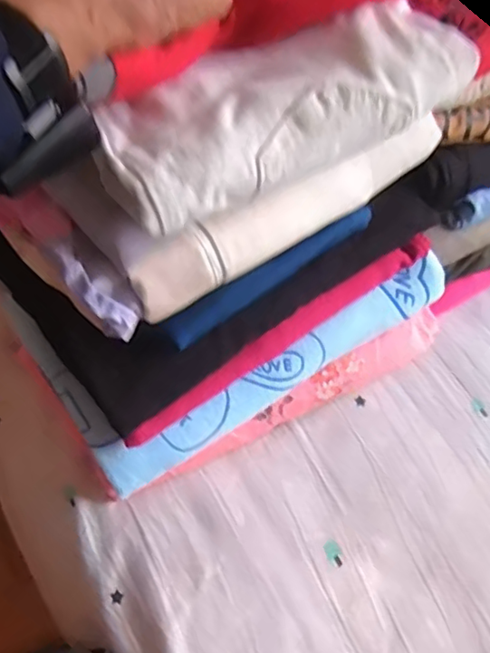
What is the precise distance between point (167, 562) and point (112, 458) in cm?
9.9

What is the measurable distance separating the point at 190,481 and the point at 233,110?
0.994ft

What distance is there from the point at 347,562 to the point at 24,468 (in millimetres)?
295

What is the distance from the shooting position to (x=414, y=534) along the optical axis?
0.49 metres

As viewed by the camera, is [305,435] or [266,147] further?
[305,435]

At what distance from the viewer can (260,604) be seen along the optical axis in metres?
0.45

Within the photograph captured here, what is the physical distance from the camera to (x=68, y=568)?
1.597ft

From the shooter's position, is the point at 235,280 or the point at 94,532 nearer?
the point at 235,280

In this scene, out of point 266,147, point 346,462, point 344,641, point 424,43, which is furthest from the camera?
point 346,462

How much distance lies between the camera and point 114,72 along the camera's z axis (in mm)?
349

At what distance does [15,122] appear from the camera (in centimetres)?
30.0

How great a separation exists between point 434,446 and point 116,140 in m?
0.38

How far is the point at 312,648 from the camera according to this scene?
0.44 m

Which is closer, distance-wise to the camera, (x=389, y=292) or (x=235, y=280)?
(x=235, y=280)

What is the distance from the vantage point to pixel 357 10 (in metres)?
0.42

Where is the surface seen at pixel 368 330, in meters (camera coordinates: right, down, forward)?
(0.111, 0.003, 0.525)

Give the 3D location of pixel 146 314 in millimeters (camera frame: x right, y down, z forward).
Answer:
(-61, -7, 366)

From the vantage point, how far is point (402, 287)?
1.738 ft

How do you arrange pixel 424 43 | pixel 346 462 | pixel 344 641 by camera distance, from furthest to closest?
pixel 346 462 → pixel 344 641 → pixel 424 43

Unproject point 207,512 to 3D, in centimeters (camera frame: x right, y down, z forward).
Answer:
(-3.1, 15.6, 48.8)

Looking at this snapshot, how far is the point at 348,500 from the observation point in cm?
50.4

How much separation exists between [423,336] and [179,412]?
0.27 meters

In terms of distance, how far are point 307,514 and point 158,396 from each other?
0.18 meters
